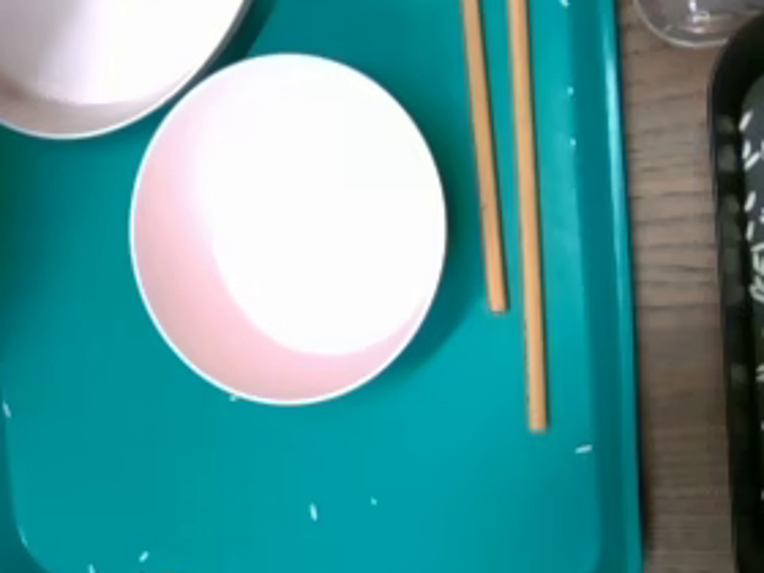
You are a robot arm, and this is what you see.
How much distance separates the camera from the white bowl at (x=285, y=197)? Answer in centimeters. Approximately 34.6 centimeters.
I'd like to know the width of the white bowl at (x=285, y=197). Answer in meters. Approximately 0.114 meters.
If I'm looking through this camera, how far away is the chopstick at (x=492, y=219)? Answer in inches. Approximately 12.6 inches.
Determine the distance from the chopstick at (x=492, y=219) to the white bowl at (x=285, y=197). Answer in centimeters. Approximately 8.2 centimeters.
